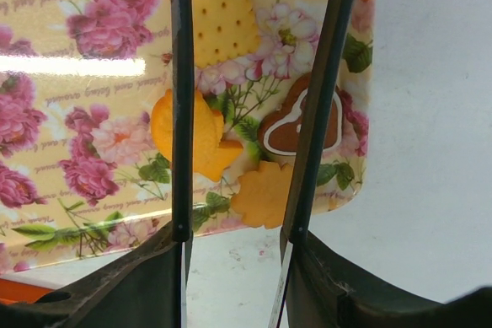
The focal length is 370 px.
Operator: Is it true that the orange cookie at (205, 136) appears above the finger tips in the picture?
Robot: Yes.
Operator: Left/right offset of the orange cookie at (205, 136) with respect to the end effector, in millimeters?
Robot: Maybe 15 millimeters to the left.
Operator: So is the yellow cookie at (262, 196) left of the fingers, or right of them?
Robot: I'm going with right.
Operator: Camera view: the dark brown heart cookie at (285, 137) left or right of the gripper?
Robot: Right for the dark brown heart cookie at (285, 137).
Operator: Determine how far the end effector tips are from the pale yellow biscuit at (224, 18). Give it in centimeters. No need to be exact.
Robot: 9 centimeters from the fingertips.
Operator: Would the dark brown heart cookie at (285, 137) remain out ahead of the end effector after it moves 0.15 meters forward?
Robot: no
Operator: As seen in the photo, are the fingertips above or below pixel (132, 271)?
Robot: In the photo, the fingertips are above pixel (132, 271).
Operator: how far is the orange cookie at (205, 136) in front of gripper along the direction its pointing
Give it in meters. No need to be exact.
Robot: Looks like 0.05 meters.
